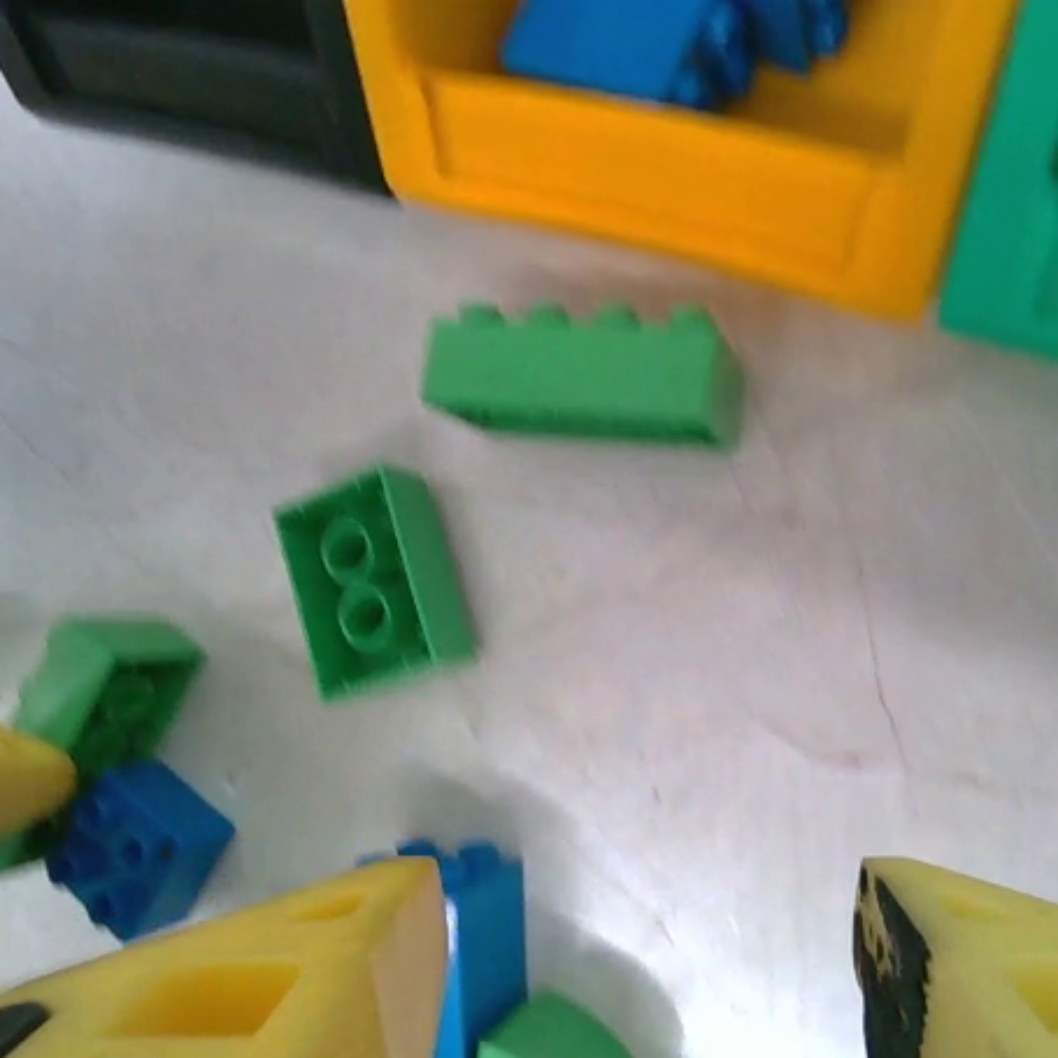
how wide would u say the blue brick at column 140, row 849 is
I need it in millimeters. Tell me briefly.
39 millimetres, roughly.
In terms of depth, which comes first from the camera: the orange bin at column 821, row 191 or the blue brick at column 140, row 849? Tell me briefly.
The orange bin, by the look of it.
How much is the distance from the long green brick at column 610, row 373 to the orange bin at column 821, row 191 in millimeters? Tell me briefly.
Around 52 millimetres.
